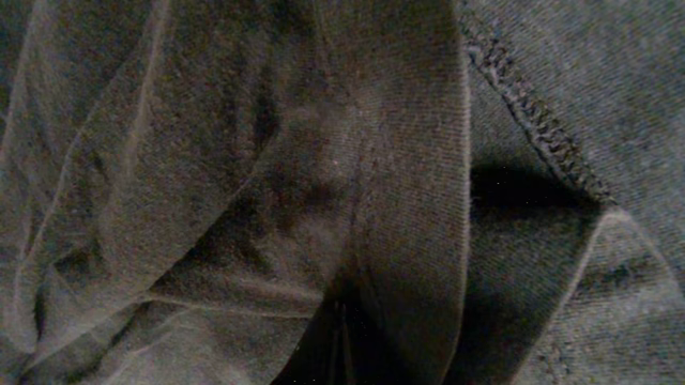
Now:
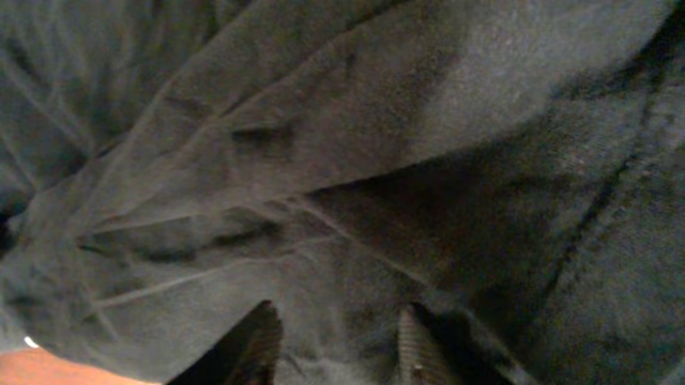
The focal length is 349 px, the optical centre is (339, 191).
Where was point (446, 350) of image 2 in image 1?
on the gripper
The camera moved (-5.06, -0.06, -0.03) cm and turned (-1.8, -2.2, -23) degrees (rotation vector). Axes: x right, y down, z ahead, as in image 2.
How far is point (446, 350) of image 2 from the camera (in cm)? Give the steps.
Same point in image 1: it moves with the camera, so can't triangulate
Estimated depth ~ 6.6 cm
